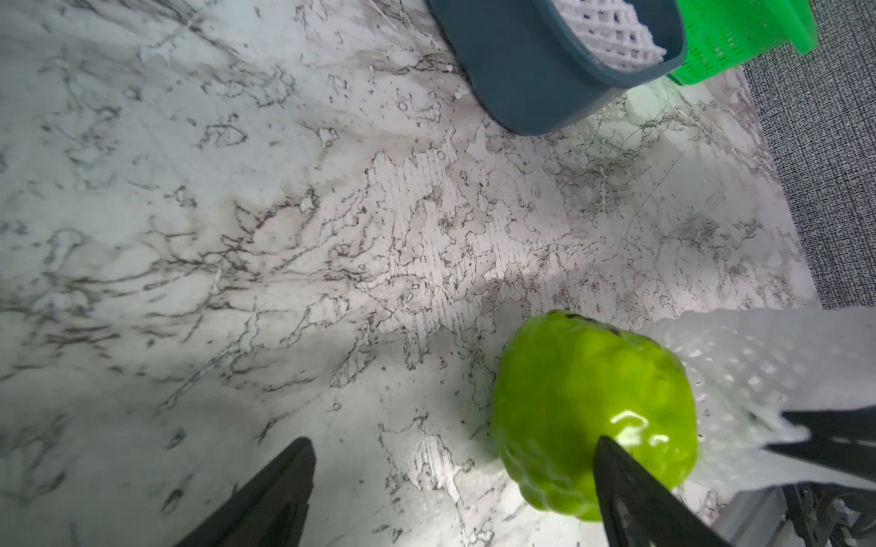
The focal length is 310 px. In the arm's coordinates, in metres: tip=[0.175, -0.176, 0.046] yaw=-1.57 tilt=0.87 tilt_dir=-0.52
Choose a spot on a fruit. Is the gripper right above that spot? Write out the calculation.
Fruit: at (588, 380)
Where the gripper would land: (402, 430)
Error right in the image ≈ 0.035 m
Error up in the image ≈ 0.019 m
Image right, in the arm's axes = (cos(yaw), sin(yaw)) = (cos(-1.57), sin(-1.57)) = (0.001, -1.000)
Image up, in the arm's axes = (-sin(yaw), cos(yaw)) = (1.000, 0.001)
Move = error right × image right + error up × image up = 0.035 × (0.001, -1.000) + 0.019 × (1.000, 0.001) = (0.019, -0.035) m
New position = tip + move = (0.175, -0.176) + (0.019, -0.035) = (0.194, -0.211) m
Length of the move = √(0.019² + (-0.035)²) = 0.040 m
Lined up (within 0.02 m)? 0.040 ≥ 0.02, so no
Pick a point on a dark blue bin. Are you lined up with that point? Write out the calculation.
Dark blue bin: at (539, 80)
Where the gripper would land: (402, 430)
Error right in the image ≈ 0.051 m
Error up in the image ≈ 0.153 m
Image right, in the arm's axes = (cos(yaw), sin(yaw)) = (cos(-1.57), sin(-1.57)) = (0.001, -1.000)
Image up, in the arm's axes = (-sin(yaw), cos(yaw)) = (1.000, 0.001)
Move = error right × image right + error up × image up = 0.051 × (0.001, -1.000) + 0.153 × (1.000, 0.001) = (0.153, -0.051) m
New position = tip + move = (0.175, -0.176) + (0.153, -0.051) = (0.328, -0.227) m
Length of the move = √(0.153² + (-0.051)²) = 0.161 m
Lined up (within 0.02 m)? 0.161 ≥ 0.02, so no
